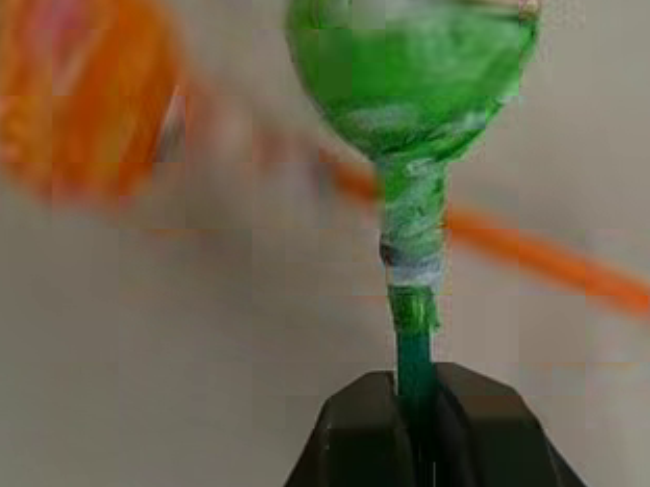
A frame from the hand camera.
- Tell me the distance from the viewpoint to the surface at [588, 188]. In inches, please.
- 4.6 inches
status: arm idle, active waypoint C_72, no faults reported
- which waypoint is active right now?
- waypoint C_72
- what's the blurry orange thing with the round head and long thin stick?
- it looks like a wrapped orange lollipop lying on the surface.
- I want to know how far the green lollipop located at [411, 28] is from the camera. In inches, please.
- 3.0 inches
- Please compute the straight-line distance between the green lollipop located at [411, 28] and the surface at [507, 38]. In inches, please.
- 0.4 inches
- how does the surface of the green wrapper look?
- shiny and crinkled
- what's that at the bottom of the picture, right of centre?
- it's the dark jaws of a gripper, closed around a thin stick.
